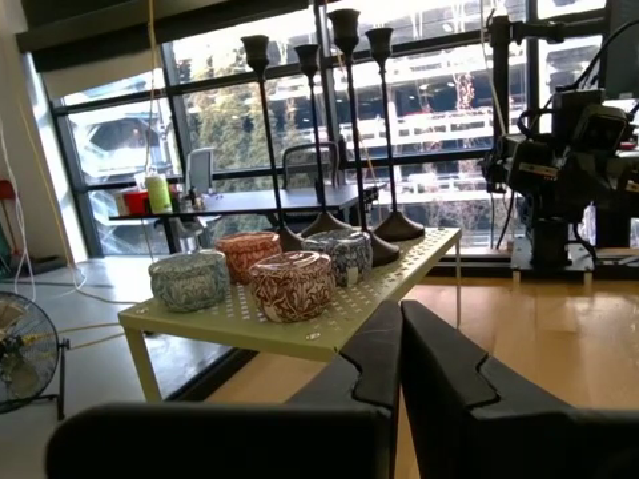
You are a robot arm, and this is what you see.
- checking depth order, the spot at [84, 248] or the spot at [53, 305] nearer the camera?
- The spot at [53, 305].
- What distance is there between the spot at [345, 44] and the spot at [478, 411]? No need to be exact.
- 0.4 metres.
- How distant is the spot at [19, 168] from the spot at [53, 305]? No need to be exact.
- 1.4 metres.
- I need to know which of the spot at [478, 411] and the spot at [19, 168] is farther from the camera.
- The spot at [19, 168].
